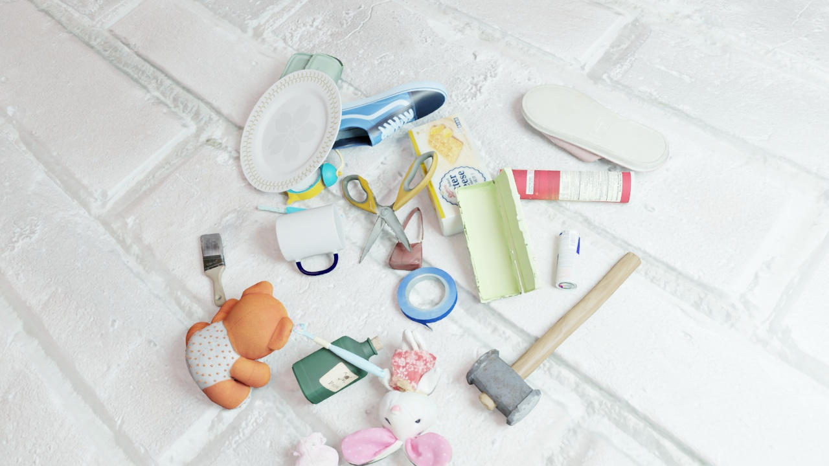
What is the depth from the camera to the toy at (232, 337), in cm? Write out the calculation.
Opposite edges: (192, 378), (287, 311)
Actual size parallel to the image plane ≈ 17.8 cm
Apparent size = √((287 − 192)² + (378 − 311)²) = 116 px
Focal length ≈ 590 px
Distance = focal length × actual size ÷ apparent size = 590 × 17.8 ÷ 116 = 90.5 cm
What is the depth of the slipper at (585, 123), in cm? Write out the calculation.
Opposite edges: (523, 96), (661, 166)
Actual size parallel to the image plane ≈ 26.6 cm
Apparent size = √((661 − 523)² + (166 − 96)²) = 155 px
Distance = focal length × actual size ÷ apparent size = 590 × 26.6 ÷ 155 = 101.3 cm
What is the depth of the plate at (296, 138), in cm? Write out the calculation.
Opposite edges: (320, 72), (261, 191)
Actual size parallel to the image plane ≈ 24.3 cm
Apparent size = √((320 − 261)² + (191 − 72)²) = 133 px
Distance = focal length × actual size ÷ apparent size = 590 × 24.3 ÷ 133 = 107.8 cm
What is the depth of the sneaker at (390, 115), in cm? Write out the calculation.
Opposite edges: (338, 132), (447, 96)
Actual size parallel to the image plane ≈ 20.9 cm
Apparent size = √((447 − 338)² + (132 − 96)²) = 115 px
Distance = focal length × actual size ÷ apparent size = 590 × 20.9 ÷ 115 = 107.2 cm
